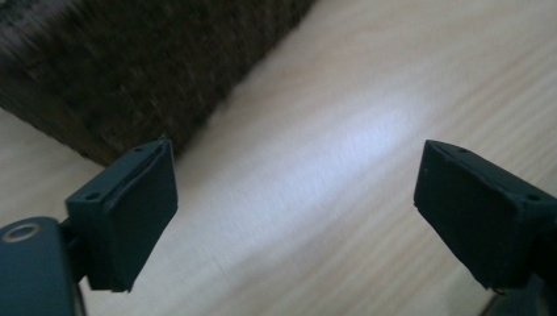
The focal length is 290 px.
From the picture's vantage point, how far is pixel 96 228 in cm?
6.1

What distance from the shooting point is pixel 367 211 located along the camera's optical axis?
192mm

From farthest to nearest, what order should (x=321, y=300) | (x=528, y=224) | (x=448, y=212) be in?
(x=321, y=300) → (x=448, y=212) → (x=528, y=224)

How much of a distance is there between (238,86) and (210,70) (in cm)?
4.3

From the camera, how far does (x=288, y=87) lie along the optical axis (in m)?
0.237

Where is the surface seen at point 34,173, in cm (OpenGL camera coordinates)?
(-18.1, -1.1, -21.0)

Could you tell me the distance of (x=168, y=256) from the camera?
18.3 centimetres

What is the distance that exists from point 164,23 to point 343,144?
0.140 meters

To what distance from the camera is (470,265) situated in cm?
7.7

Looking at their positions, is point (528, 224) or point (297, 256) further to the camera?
point (297, 256)

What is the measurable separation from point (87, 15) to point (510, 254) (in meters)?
0.159

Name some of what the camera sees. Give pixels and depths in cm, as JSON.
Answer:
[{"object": "blurred basket wall", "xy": [143, 65], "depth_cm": 14.9}]

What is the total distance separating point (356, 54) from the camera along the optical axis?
25.0 centimetres

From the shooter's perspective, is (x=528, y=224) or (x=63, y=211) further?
(x=63, y=211)

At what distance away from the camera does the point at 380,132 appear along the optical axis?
0.217 metres

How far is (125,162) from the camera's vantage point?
7.7 centimetres

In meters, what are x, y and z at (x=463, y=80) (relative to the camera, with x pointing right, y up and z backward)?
(0.154, 0.064, -0.236)

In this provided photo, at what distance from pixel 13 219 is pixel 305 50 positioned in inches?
10.02
